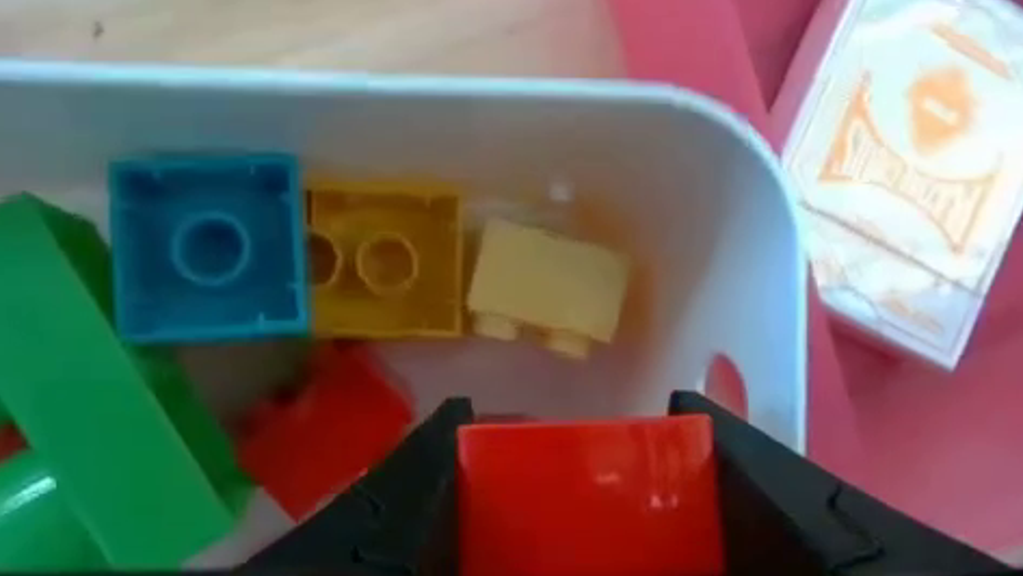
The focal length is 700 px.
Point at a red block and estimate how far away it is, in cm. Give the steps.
Pixel: (587, 501)
Endpoints: (460, 559), (726, 547)
Span in pixels = √((726 − 460)² + (559 − 547)²) = 266 px
Physical span ≈ 3.1 cm
Distance from the camera = focal length × physical span ÷ span in pixels = 700 × 3.1 ÷ 266 = 8.2 cm
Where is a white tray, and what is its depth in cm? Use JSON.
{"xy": [461, 111], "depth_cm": 10.7}
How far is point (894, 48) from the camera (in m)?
0.170
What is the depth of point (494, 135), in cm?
11.7
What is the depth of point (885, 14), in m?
0.169
